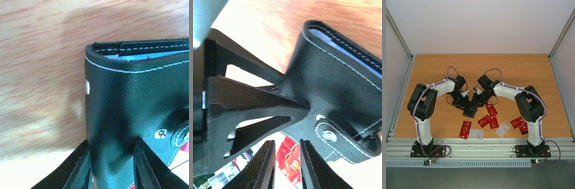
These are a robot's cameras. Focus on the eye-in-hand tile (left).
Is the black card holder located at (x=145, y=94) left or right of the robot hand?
I'd say right.
